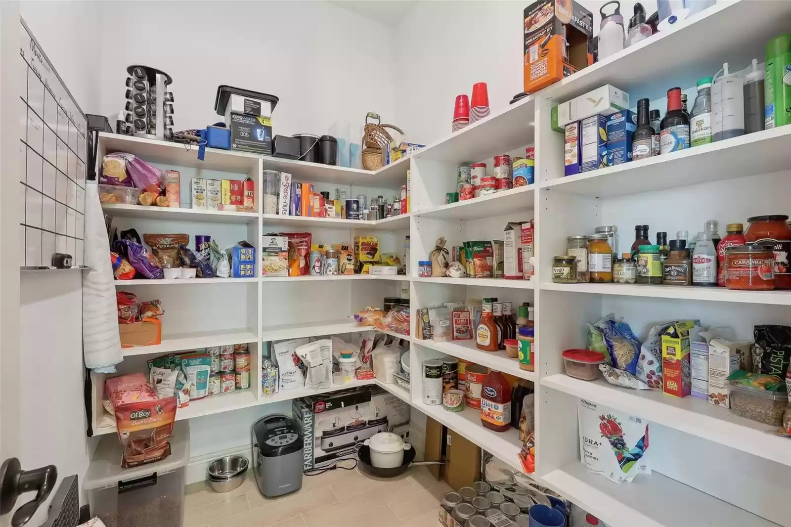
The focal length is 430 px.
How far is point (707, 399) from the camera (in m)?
1.014
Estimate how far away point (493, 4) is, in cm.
169.1
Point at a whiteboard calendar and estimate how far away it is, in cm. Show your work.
Location: (50, 160)
Edge pixels: (21, 21), (50, 263)
Size in pixels = sqrt((50 - 21)^2 + (263 - 21)^2) = 244 px
Real size: about 56.7 cm
Depth = focal length * real size / size in pixels = 430 * 56.7 / 244 = 99.9 cm
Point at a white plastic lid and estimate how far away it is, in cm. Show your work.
Location: (113, 454)
Edge pixels: (82, 480), (189, 445)
Size in pixels = sqrt((189 - 82)^2 + (480 - 445)^2) = 113 px
Real size: about 38.1 cm
Depth = focal length * real size / size in pixels = 430 * 38.1 / 113 = 145.0 cm
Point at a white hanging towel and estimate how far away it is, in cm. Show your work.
Location: (98, 291)
Edge pixels: (92, 184), (105, 372)
Size in pixels = sqrt((105 - 92)^2 + (372 - 184)^2) = 188 px
Real size: about 59.4 cm
Depth = focal length * real size / size in pixels = 430 * 59.4 / 188 = 135.9 cm
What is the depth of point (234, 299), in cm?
194.1
